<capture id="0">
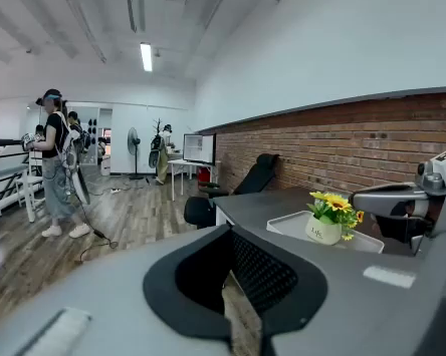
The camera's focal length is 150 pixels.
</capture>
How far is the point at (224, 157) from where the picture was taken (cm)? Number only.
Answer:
263
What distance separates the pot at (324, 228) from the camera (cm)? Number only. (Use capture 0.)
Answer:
43
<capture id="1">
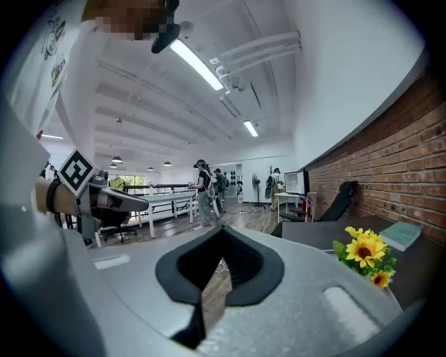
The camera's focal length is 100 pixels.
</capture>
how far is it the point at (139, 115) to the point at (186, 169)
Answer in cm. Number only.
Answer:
296
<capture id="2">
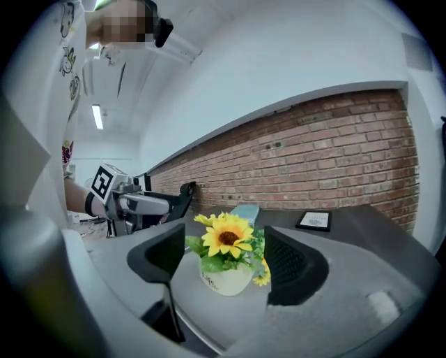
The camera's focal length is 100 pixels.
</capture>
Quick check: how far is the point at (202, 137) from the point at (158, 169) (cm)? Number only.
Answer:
171
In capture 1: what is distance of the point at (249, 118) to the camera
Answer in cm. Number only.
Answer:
310
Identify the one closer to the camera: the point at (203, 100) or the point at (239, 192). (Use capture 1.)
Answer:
point at (203, 100)
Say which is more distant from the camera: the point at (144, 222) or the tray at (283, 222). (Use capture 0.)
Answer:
point at (144, 222)
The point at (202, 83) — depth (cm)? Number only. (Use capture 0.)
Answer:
333
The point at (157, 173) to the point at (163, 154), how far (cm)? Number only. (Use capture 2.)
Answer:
88
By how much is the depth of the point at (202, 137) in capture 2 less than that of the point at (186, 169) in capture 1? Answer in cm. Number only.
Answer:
397
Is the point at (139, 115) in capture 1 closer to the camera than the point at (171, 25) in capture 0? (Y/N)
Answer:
N
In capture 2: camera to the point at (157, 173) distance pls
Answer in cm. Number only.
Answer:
219
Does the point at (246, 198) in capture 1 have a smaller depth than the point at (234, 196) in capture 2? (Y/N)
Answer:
N
